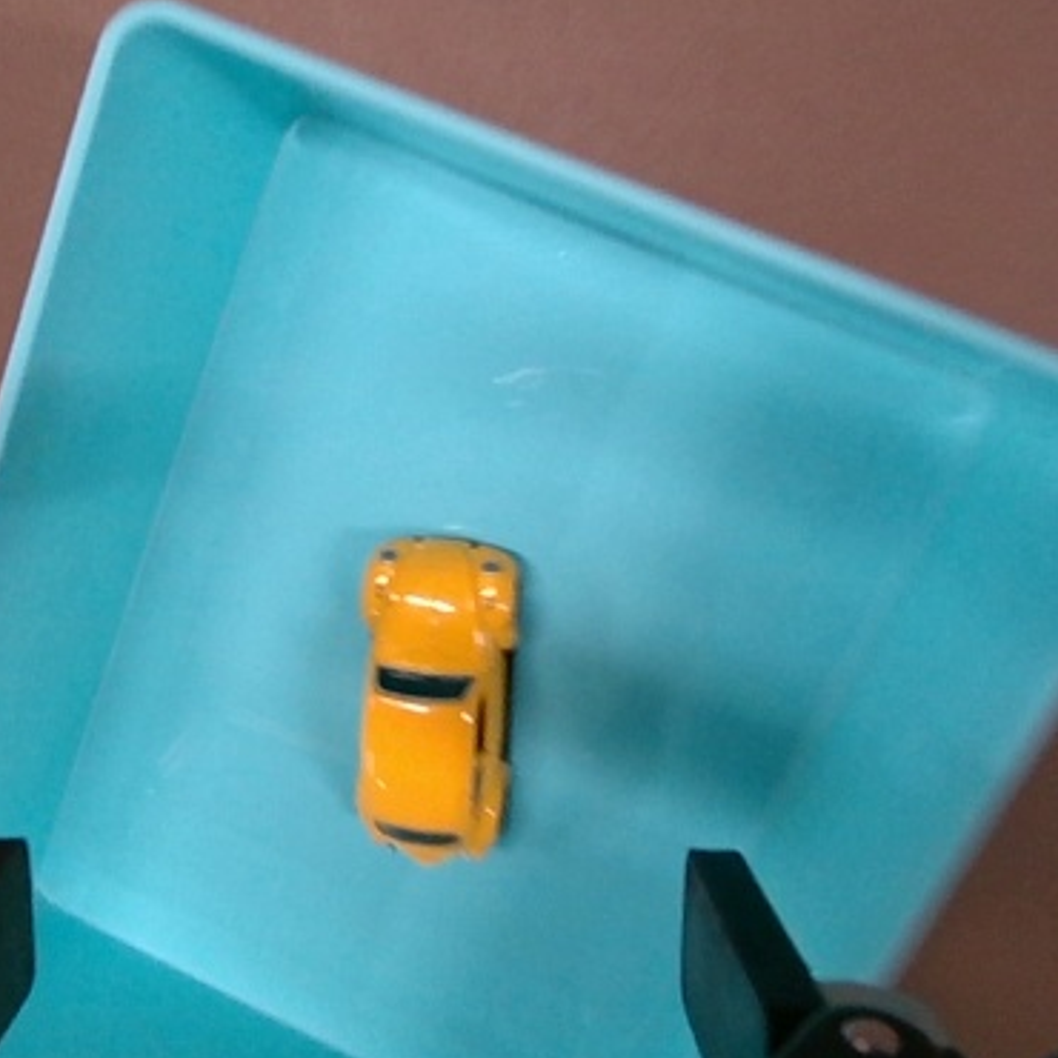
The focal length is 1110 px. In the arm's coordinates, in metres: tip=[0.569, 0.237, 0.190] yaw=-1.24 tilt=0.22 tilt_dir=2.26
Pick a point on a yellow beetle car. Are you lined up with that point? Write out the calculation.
Yellow beetle car: pixel (436, 593)
Where the gripper would land: (513, 607)
Error right in the image ≈ -0.021 m
Error up in the image ≈ 0.006 m
Image right, in the arm's axes = (cos(yaw), sin(yaw)) = (cos(-1.24), sin(-1.24)) = (0.325, -0.946)
Image up, in the arm's axes = (-sin(yaw), cos(yaw)) = (0.946, 0.325)
Move = error right · image right + error up · image up = -0.021 · (0.325, -0.946) + 0.006 · (0.946, 0.325) = (-0.001, 0.022) m
Target = tip + move = (0.569, 0.237) + (-0.001, 0.022) = (0.568, 0.259) m
Distance to move = √((-0.001)² + 0.022²) = 0.022 m
Lined up (within 0.02 m)? 0.022 ≥ 0.02, so no
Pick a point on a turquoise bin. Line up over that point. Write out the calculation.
Turquoise bin: pixel (836, 530)
Where the gripper would land: (513, 607)
Error right in the image ≈ 0.093 m
Error up in the image ≈ 0.022 m
Image right, in the arm's axes = (cos(yaw), sin(yaw)) = (cos(-1.24), sin(-1.24)) = (0.325, -0.946)
Image up, in the arm's axes = (-sin(yaw), cos(yaw)) = (0.946, 0.325)
Move = error right · image right + error up · image up = 0.093 · (0.325, -0.946) + 0.022 · (0.946, 0.325) = (0.051, -0.081) m
Target = tip + move = (0.569, 0.237) + (0.051, -0.081) = (0.620, 0.156) m
Distance to move = √(0.051² + (-0.081)²) = 0.096 m
Lined up before moving (within 0.02 m)? 0.096 ≥ 0.02, so no
